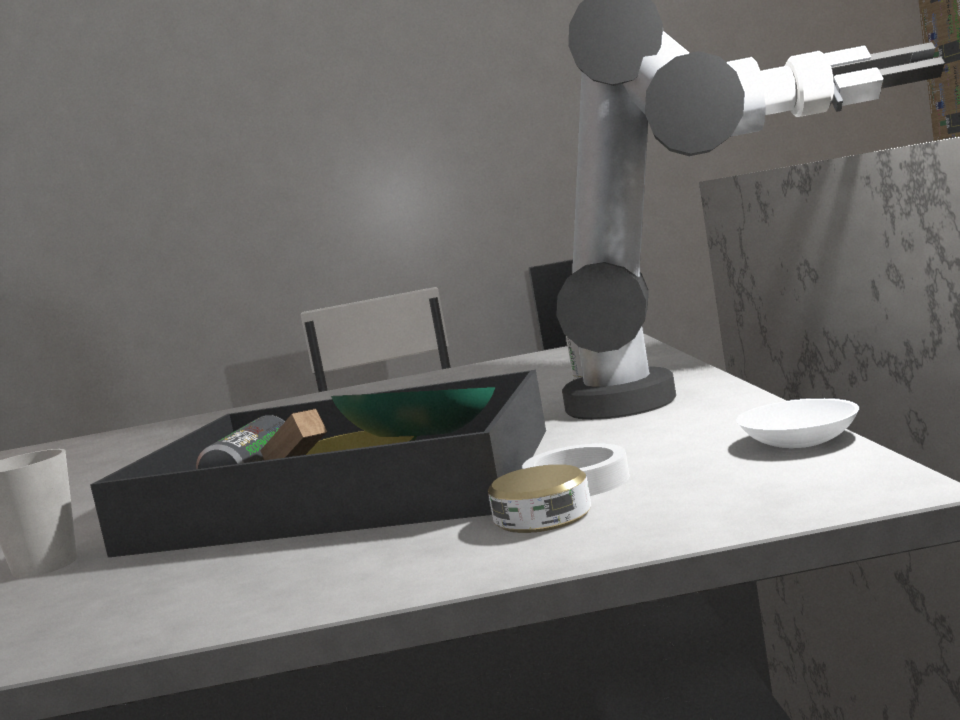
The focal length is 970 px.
**Find the depth of the cup at (36,513). Report lengths in cm. No need to be exact. Return JSON.**
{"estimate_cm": 92}

**Find the depth of the can at (539,498). Report lengths in cm. No need to be exact. Return JSON.**
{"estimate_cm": 79}

**Find the depth of the spot at pixel (661,374). Report lengths in cm. No need to be exact. Return JSON.**
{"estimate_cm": 119}

**Find the depth of the block at (295,436). Report lengths in cm. No need to be exact. Return JSON.**
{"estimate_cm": 95}

**Find the depth of the spot at pixel (345,505). Report lengths in cm. No need to be exact. Return JSON.**
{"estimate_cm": 89}

**Find the depth of the bowl at (798,418). Report lengths in cm. No need to be exact. Return JSON.**
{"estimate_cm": 96}

**Depth check: is the spot at pixel (835,715) in front of the spot at pixel (542,121) from the camera's point of view? Return JSON.**
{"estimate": true}

**Please determine whether the spot at pixel (380,26) is closer to the camera than the spot at pixel (586,318). Return JSON.**
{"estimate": false}

